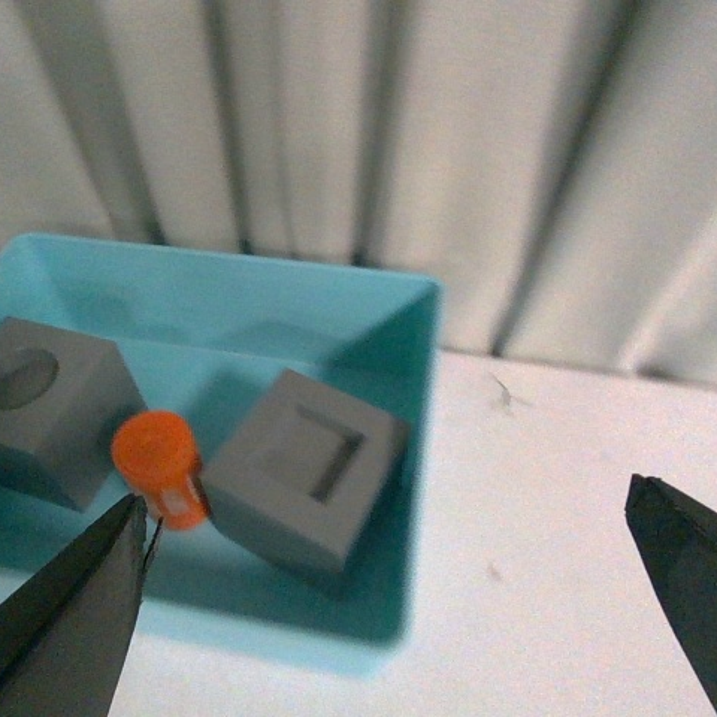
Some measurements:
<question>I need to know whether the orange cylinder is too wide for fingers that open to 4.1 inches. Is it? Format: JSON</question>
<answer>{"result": false}</answer>
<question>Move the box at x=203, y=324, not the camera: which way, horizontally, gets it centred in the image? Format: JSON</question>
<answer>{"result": "right"}</answer>
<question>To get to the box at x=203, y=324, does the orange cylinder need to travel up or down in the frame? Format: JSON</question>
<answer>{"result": "up"}</answer>
